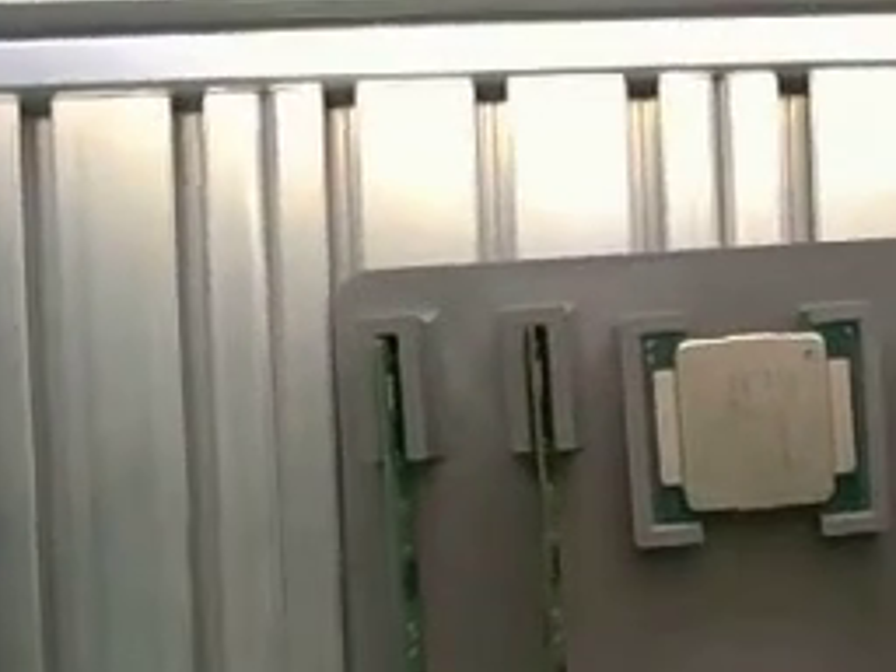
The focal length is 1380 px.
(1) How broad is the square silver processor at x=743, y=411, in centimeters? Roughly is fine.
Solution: 4 cm.
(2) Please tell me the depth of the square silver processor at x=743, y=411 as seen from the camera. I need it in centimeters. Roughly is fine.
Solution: 34 cm.
